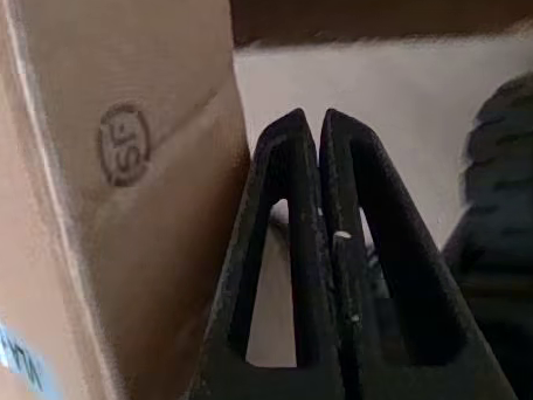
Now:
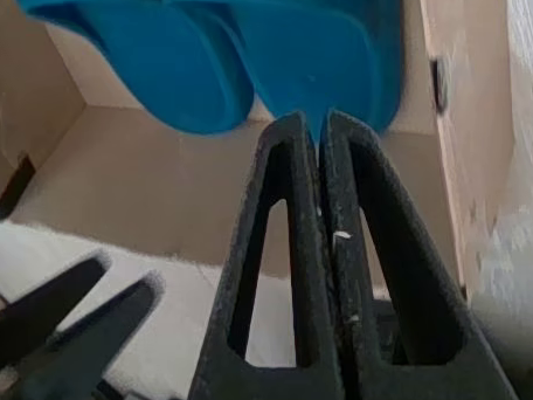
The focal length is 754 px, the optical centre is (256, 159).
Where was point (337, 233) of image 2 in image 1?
on the gripper
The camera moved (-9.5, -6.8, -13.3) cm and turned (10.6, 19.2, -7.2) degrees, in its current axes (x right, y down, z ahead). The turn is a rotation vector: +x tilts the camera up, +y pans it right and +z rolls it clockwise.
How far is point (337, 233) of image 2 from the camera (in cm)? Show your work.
Match in image 1: it moves with the camera, so can't triangulate
Depth ~ 10.2 cm
